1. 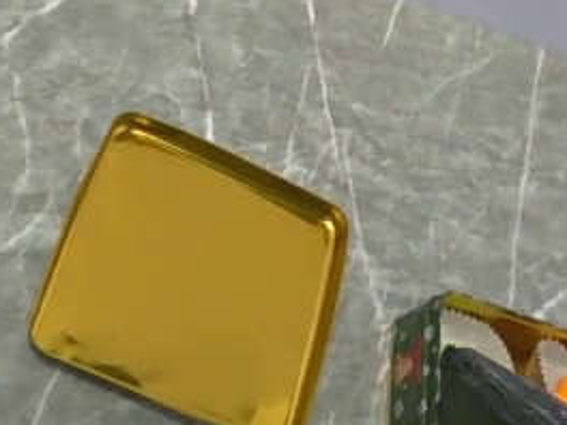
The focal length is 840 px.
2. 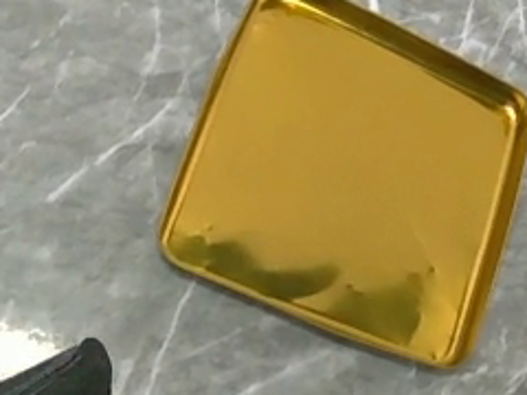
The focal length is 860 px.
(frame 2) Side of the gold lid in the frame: right.
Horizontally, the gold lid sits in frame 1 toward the left.
